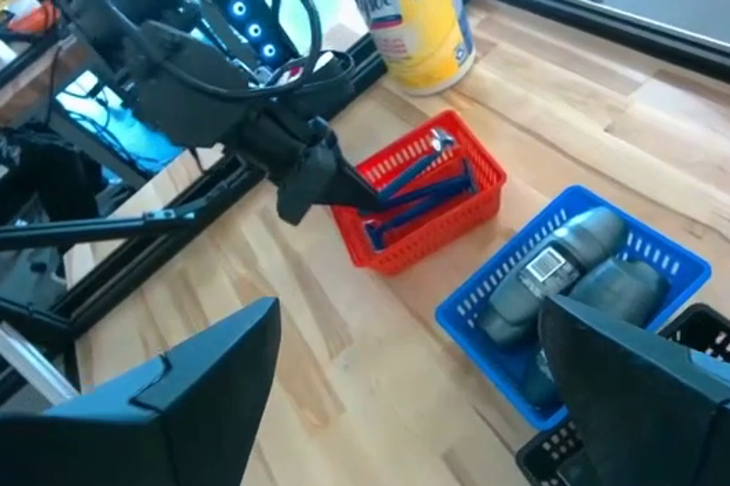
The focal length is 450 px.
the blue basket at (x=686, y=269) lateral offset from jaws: Right 7.5 inches
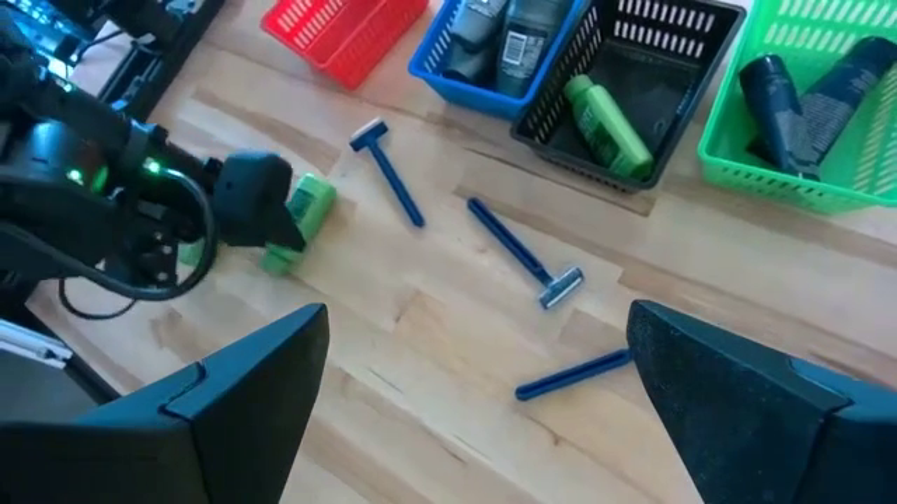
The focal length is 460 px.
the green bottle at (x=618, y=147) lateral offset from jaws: Right 4.5 inches
